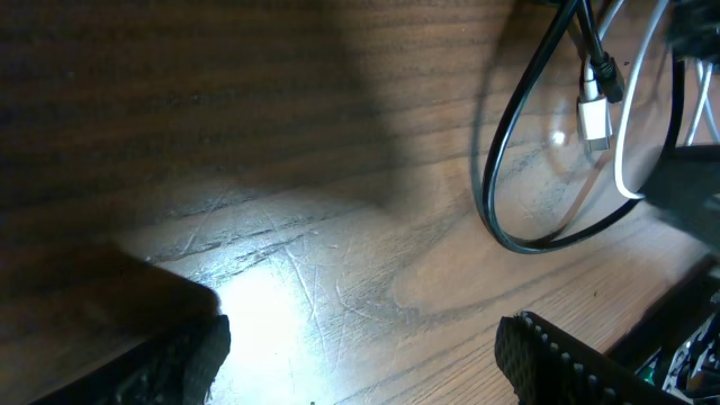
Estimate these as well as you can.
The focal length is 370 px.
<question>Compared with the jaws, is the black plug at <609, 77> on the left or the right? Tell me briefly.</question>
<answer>Measured against the claw, the black plug at <609, 77> lies right.</answer>
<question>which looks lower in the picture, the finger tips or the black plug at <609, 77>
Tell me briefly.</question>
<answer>In the picture, the finger tips appear lower than the black plug at <609, 77>.</answer>
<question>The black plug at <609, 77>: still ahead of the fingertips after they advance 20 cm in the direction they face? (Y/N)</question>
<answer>N</answer>
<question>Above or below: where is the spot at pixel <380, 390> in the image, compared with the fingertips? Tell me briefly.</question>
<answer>The spot at pixel <380, 390> appears below the fingertips in the image.</answer>
